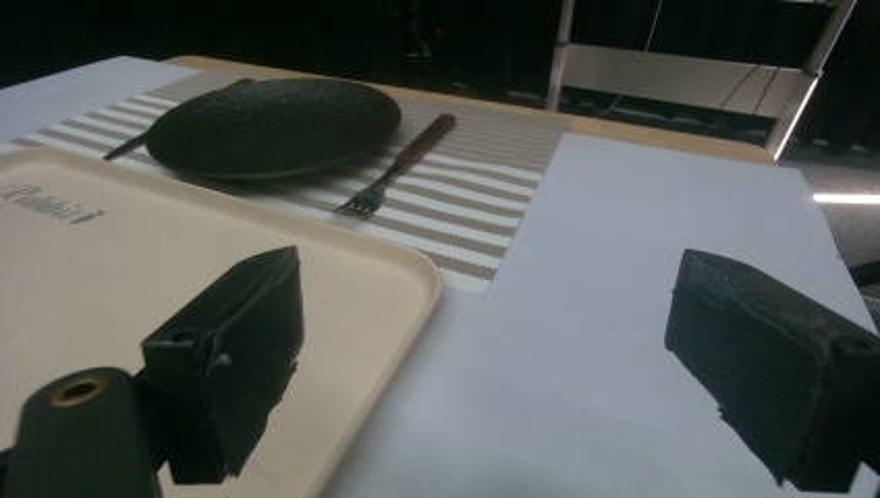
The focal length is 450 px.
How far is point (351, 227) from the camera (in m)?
0.301
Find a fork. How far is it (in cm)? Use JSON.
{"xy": [368, 200], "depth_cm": 32.5}
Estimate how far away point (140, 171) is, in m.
0.359
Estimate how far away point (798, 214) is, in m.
0.320
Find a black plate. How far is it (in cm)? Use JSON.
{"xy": [279, 127], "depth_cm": 40.8}
